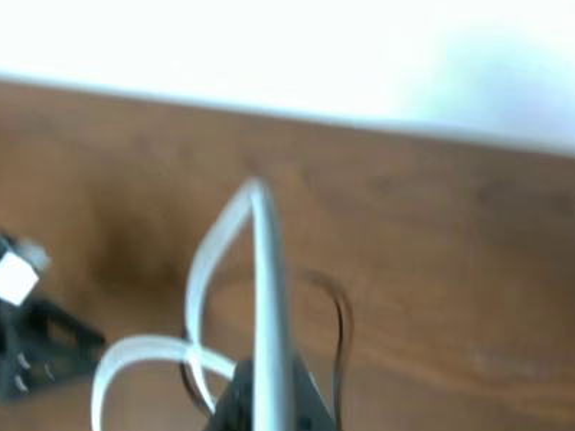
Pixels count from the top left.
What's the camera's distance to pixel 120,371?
I'd estimate 23.1 inches.
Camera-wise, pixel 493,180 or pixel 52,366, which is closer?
That would be pixel 52,366.
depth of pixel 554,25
Pixel 554,25 sits about 20.0 inches away.
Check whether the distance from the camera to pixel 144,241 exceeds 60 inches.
no
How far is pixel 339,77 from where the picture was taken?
Looks like 26.1 inches.
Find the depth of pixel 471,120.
25.9 inches from the camera.
